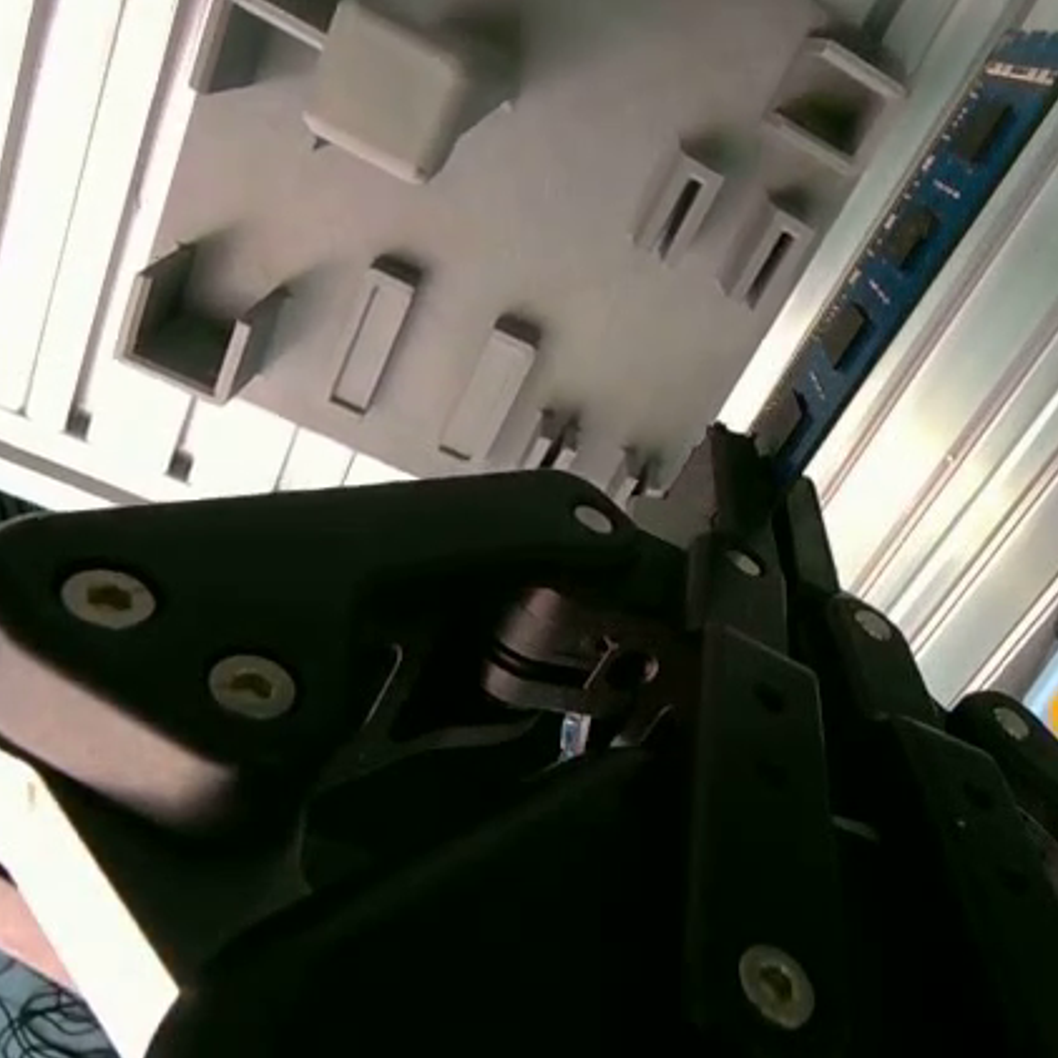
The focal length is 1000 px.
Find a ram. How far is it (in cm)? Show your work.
Location: (921, 214)
Edges: (802, 401), (1052, 34)
Span in pixels = sqrt((1052 - 802)**2 + (401 - 34)**2) = 444 px
Real span ~ 6.3 cm
Distance from the camera = focal length * real span / span in pixels = 1000 * 6.3 / 444 = 14.2 cm
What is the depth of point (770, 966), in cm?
6.8
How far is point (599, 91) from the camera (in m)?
0.332
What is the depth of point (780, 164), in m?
0.346
